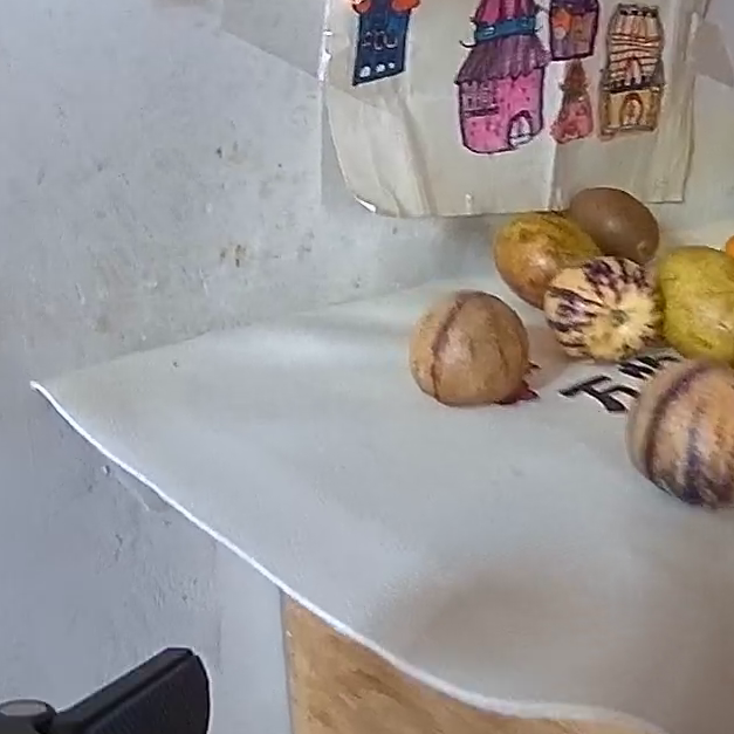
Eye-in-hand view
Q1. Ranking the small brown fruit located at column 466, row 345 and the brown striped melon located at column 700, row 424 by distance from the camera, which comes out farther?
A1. the small brown fruit

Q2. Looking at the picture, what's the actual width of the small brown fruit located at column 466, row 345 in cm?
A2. ~4.7 cm

